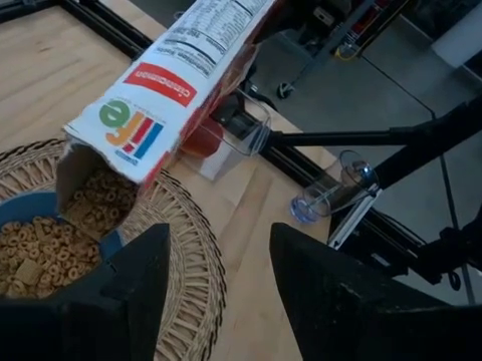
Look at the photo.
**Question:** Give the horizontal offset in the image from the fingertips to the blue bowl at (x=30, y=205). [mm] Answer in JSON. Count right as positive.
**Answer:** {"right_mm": -190}

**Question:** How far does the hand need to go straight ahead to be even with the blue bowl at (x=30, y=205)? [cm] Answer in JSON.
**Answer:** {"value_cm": 23}

